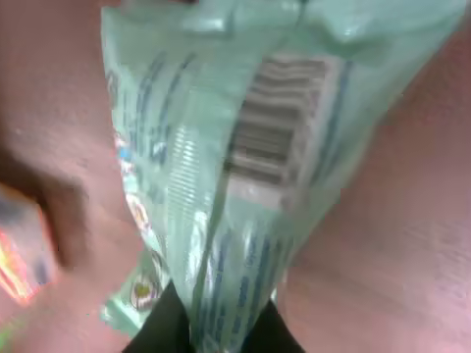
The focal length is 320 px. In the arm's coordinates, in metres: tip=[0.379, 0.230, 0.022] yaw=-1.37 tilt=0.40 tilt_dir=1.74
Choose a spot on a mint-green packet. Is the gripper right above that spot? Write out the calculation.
Mint-green packet: pixel (225, 186)
Where the gripper would land: (243, 239)
Offset right in the picture ≈ 0.007 m (as if seen from straight overhead; perspective puts the point's pixel left of the landing spot)
Offset up in the picture ≈ 0.041 m
Picture right, in the arm's axes = (cos(yaw), sin(yaw)) = (cos(-1.37), sin(-1.37)) = (0.199, -0.980)
Picture up, in the arm's axes = (-sin(yaw), cos(yaw)) = (0.980, 0.199)
Move = offset right × picture right + offset up × picture up = 0.007 × (0.199, -0.980) + 0.041 × (0.980, 0.199) = (0.042, 0.001) m
Target = tip + move = (0.379, 0.230) + (0.042, 0.001) = (0.421, 0.231) m
Length of the move = √(0.042² + 0.001²) = 0.042 m
Lined up (within 0.02 m)? 0.042 ≥ 0.02, so no
